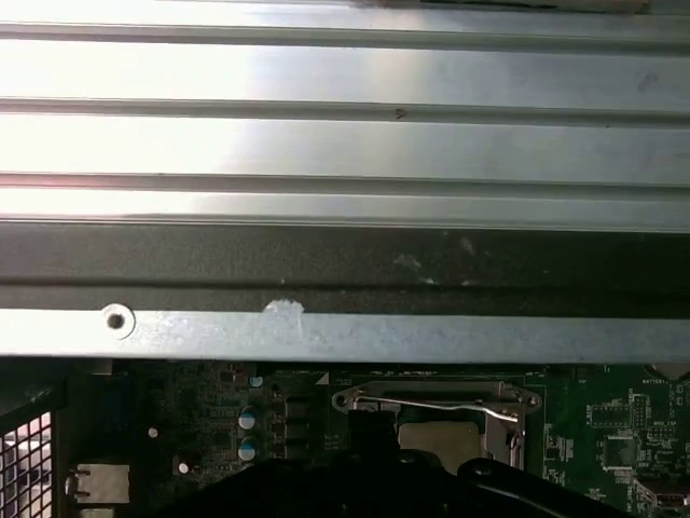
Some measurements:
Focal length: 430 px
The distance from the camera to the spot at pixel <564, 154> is 23.0 centimeters.
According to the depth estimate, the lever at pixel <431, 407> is 20.5 centimeters from the camera.
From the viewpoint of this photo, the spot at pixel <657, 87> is 23.2 centimeters away.
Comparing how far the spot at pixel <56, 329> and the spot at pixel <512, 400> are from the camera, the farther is the spot at pixel <512, 400>.
